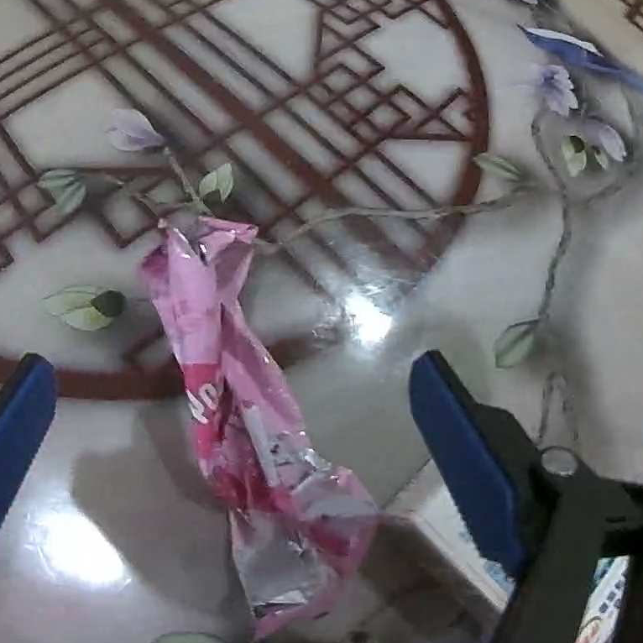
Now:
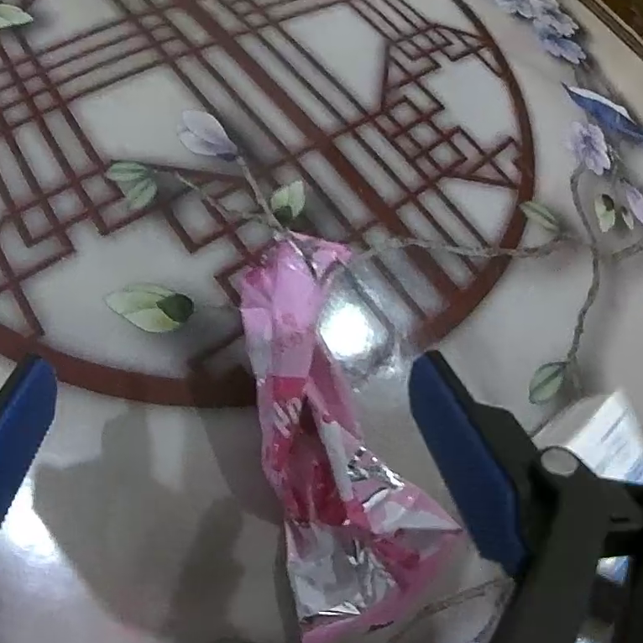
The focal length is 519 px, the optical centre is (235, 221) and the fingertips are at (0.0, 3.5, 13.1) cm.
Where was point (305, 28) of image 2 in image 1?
[233, 9]
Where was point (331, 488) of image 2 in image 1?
[262, 474]
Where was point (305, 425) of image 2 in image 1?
[234, 411]
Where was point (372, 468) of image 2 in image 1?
[297, 453]
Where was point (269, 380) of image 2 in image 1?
[184, 368]
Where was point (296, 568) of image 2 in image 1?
[242, 557]
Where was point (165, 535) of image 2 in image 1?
[112, 527]
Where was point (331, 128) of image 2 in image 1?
[260, 105]
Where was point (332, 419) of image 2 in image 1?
[254, 404]
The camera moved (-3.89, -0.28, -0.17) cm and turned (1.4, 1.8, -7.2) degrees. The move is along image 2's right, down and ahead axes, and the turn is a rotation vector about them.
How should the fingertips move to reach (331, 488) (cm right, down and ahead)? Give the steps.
Match in image 1: (262, 474)
Lens distortion: too large to triangulate
Estimated depth ≈ 15.0 cm
Right of the camera ≈ 3.1 cm
Down from the camera ≈ 8.7 cm
Offset = (right, down, depth) - fingertips = (3.1, 8.7, 15.0) - (0.0, 3.5, 13.1) = (3.1, 5.2, 1.9) cm
Would closing now pinch that exact spot? no
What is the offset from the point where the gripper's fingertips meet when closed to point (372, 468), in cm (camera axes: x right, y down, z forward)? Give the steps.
Match in image 1: (297, 453)
Lens distortion: too large to triangulate
Estimated depth ≈ 14.8 cm
Right of the camera ≈ 4.4 cm
Down from the camera ≈ 7.9 cm
Offset = (right, down, depth) - fingertips = (4.4, 7.9, 14.8) - (0.0, 3.5, 13.1) = (4.4, 4.4, 1.7) cm
Would closing now pinch that exact spot? no
